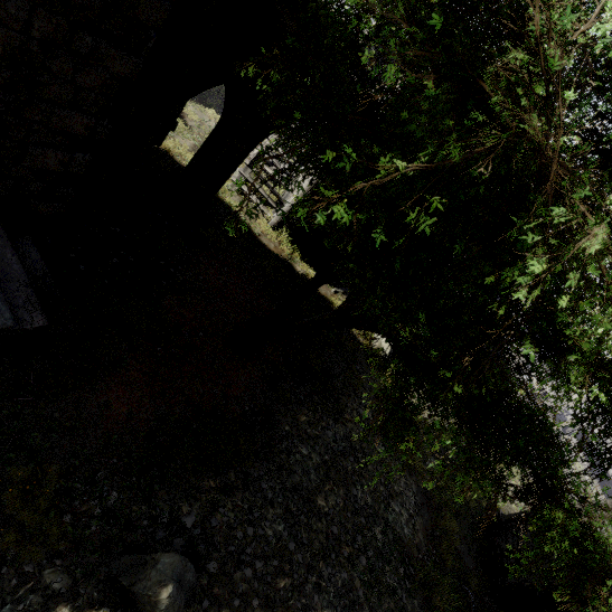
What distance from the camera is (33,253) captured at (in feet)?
23.7

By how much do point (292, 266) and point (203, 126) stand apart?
7944 mm

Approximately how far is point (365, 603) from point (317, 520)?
2051 mm

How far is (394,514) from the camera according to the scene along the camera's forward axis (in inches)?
403

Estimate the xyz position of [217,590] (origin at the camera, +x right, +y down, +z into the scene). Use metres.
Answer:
(-1.48, 4.82, 5.86)

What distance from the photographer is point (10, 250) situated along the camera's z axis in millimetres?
6630

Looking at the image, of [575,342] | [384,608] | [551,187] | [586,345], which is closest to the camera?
[551,187]

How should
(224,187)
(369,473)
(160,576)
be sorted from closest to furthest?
(160,576)
(369,473)
(224,187)

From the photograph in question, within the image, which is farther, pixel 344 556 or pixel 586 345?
pixel 344 556

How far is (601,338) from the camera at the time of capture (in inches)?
102

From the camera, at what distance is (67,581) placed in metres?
4.79

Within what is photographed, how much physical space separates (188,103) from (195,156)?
28.5 ft

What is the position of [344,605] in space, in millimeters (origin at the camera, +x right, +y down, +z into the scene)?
(835, 6431, 7258)

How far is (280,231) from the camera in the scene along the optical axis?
49.8 ft

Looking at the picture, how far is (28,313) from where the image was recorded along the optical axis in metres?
6.27

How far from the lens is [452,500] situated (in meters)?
12.5

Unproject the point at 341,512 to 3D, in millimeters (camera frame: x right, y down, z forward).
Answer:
(943, 5304, 8806)

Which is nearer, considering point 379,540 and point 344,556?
point 344,556

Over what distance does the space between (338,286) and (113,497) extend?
12.6 m

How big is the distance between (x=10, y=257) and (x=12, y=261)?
2.7 inches

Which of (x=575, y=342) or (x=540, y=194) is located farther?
(x=575, y=342)

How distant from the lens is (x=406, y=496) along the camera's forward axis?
11.2m

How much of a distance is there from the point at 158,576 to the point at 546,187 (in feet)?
20.5
